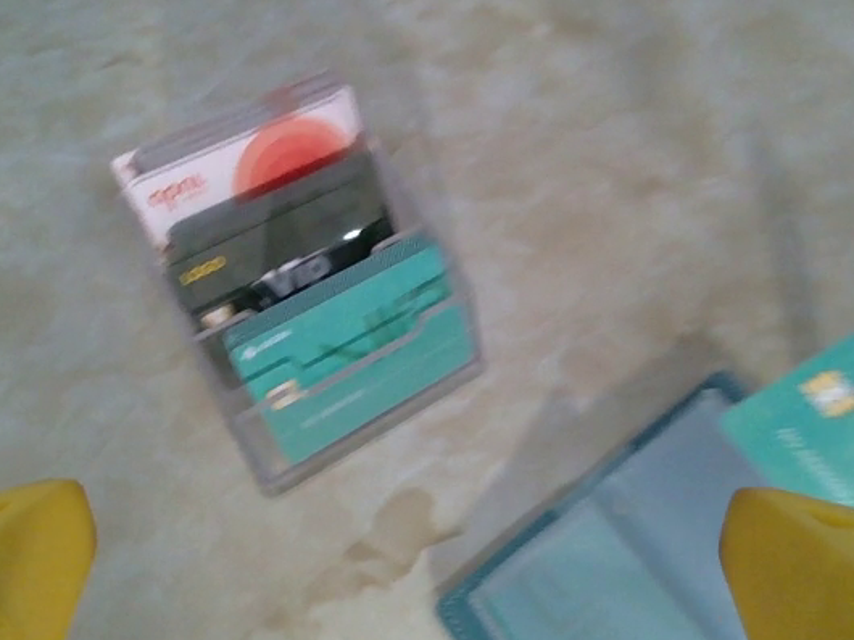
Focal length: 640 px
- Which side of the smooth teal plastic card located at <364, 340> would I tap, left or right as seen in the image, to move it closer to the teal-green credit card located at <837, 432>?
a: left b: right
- a
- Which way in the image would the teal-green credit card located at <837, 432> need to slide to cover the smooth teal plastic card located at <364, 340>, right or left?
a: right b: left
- b
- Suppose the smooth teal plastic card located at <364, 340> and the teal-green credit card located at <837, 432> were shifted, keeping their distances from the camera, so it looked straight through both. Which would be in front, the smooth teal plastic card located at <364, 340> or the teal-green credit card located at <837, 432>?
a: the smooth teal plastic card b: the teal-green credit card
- b
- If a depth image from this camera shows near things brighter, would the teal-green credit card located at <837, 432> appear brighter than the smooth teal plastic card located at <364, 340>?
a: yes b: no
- a
